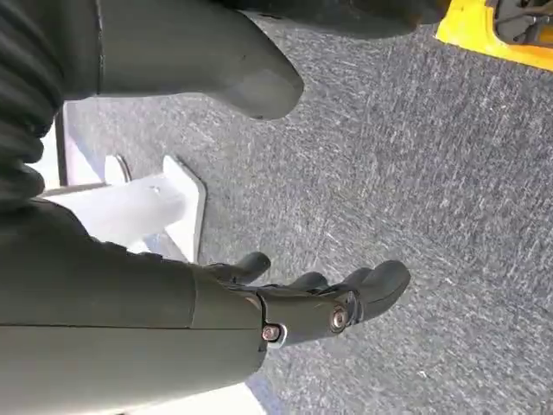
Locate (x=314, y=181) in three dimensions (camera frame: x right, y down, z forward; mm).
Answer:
(89, -60, 854)

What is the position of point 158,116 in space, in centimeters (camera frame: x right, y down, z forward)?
(-44.1, -34.3, 144.7)

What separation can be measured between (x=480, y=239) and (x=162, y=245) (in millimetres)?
1341

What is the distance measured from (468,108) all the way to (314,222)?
0.431 m

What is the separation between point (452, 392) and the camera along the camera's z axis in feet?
2.202

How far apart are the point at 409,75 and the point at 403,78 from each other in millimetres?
14

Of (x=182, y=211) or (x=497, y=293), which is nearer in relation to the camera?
(x=497, y=293)

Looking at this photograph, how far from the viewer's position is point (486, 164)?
549 millimetres

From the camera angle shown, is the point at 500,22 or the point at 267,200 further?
the point at 267,200

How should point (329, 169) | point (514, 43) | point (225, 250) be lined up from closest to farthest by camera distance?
point (514, 43)
point (329, 169)
point (225, 250)

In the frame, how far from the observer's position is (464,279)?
0.611 m

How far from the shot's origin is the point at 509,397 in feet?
1.925

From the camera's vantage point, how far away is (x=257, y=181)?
103.0cm

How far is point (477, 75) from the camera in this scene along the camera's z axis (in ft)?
1.764

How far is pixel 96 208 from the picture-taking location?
114.2cm

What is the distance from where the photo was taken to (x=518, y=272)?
1.774 feet

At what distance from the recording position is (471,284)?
23.77 inches

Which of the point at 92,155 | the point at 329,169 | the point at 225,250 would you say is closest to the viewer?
the point at 329,169

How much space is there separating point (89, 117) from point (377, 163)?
1957 mm

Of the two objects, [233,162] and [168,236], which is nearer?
[233,162]

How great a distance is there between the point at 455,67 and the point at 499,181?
0.623 ft

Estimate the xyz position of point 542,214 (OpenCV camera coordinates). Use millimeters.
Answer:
(380, 11, 502)

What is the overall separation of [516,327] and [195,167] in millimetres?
1030
